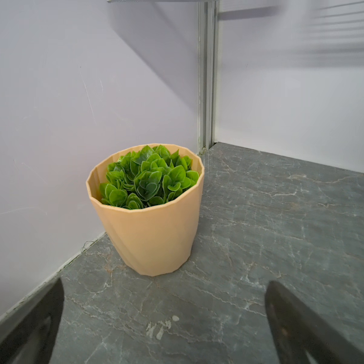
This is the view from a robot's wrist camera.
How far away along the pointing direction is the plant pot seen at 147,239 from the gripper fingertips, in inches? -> 4.0 in
